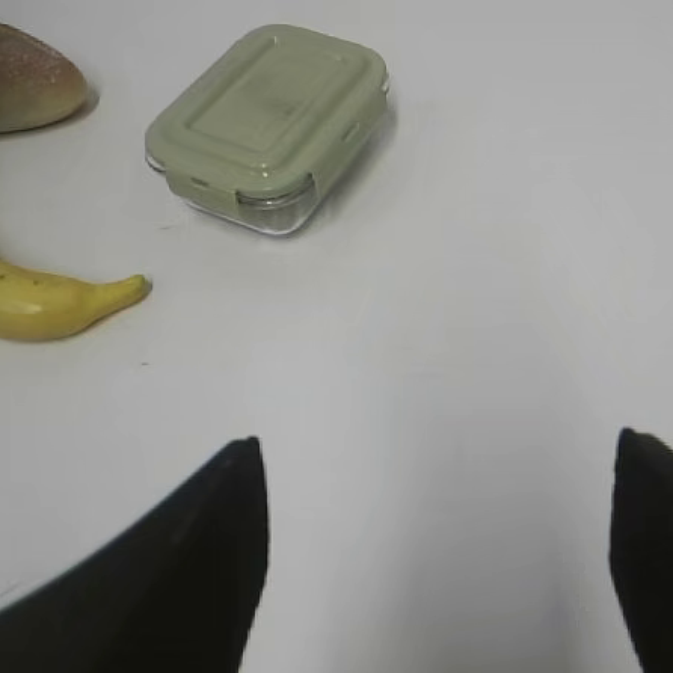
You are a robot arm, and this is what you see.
Is the lunch box seen at <270, 129>'s width under 70 millimetres?

No.

